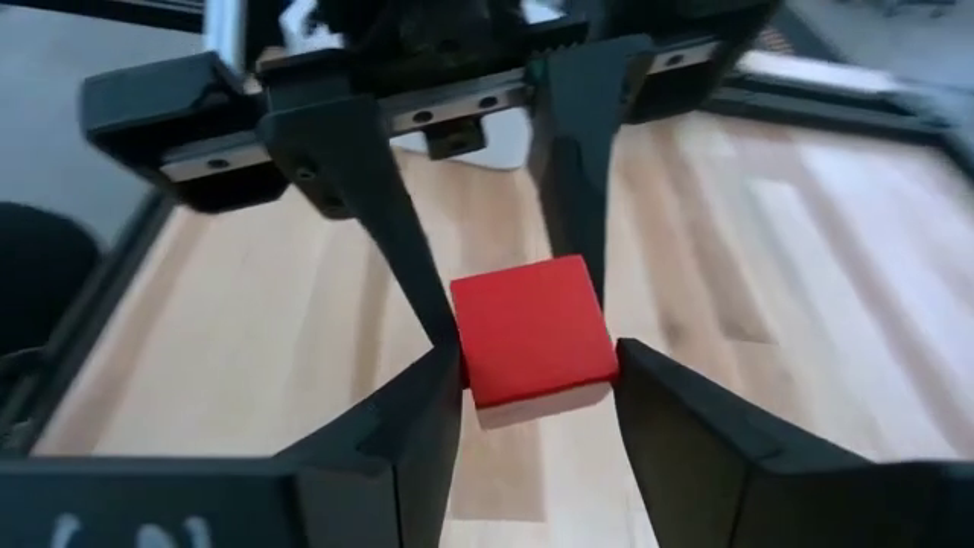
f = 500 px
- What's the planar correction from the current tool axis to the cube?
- Left by 0.3 centimeters / up by 0.9 centimeters.
